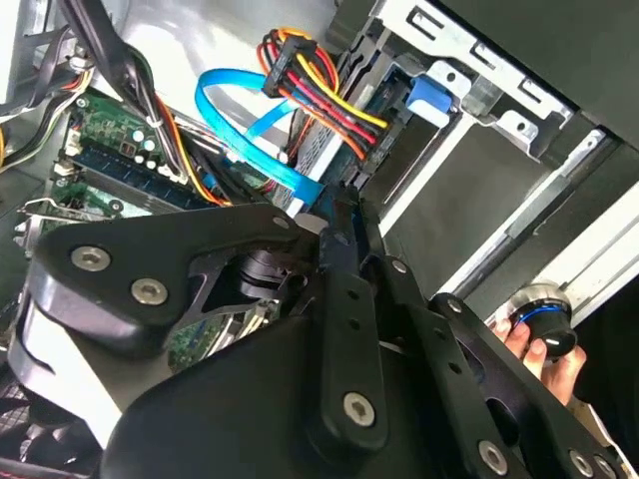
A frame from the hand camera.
If you measured from the camera, would the spot at pixel 78,175 or the spot at pixel 419,397 be closer?
spot at pixel 419,397

Please estimate how far the spot at pixel 628,105 lies from the spot at pixel 490,198. I need it in m.
0.082

Checking: how far is the spot at pixel 490,198 from my camera right now (m)?
0.212

What distance separates the spot at pixel 54,153 from the camera (m)?
0.310

Is the spot at pixel 628,105 out past 0.07 metres from the camera? Answer yes or no.
Yes.

Which is the far one, the spot at pixel 520,301 or the spot at pixel 368,347?
spot at pixel 520,301

How far is the spot at pixel 419,397 located from the spot at pixel 54,153 (m)?
0.339

